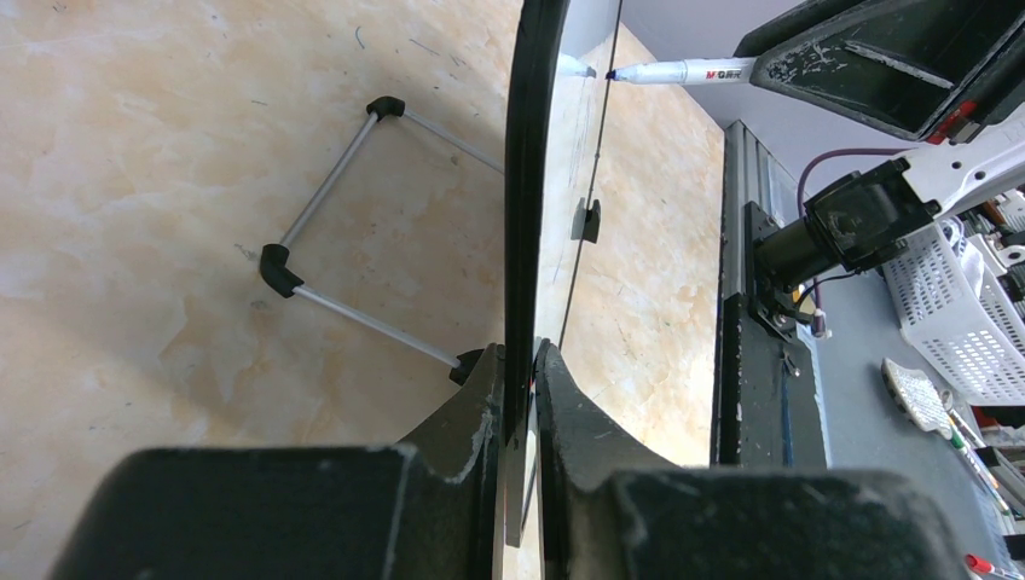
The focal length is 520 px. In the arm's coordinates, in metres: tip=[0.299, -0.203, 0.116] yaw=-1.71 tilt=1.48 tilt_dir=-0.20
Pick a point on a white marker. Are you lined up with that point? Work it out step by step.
White marker: pixel (699, 71)
Where the gripper would land if lowered vertically: (385, 454)
Gap right in the image ≈ 0.056 m
Gap up in the image ≈ 0.124 m
Image right, in the arm's axes = (cos(yaw), sin(yaw)) = (cos(-1.71), sin(-1.71)) = (-0.139, -0.990)
Image up, in the arm's axes = (-sin(yaw), cos(yaw)) = (0.990, -0.139)
Move = gap right × image right + gap up × image up = 0.056 × (-0.139, -0.990) + 0.124 × (0.990, -0.139) = (0.115, -0.073) m
New position = tip + move = (0.299, -0.203) + (0.115, -0.073) = (0.414, -0.276) m
Length of the move = √(0.115² + (-0.073)²) = 0.136 m
Lined up (within 0.02 m)? 0.136 ≥ 0.02, so no
